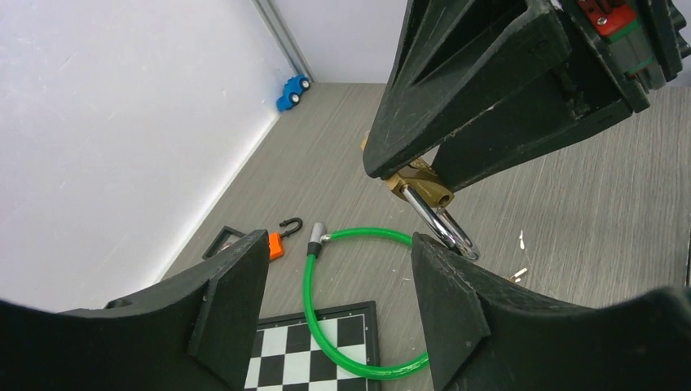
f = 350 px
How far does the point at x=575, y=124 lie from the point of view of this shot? 12.9 centimeters.
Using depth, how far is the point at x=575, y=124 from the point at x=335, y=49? 70.4 centimeters.
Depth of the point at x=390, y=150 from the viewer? 13.3 centimeters.
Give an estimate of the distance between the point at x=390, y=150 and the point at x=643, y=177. 44.7 centimeters.
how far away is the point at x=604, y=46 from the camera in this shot 9.8 centimeters.
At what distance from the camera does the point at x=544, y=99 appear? 13.6 centimeters.
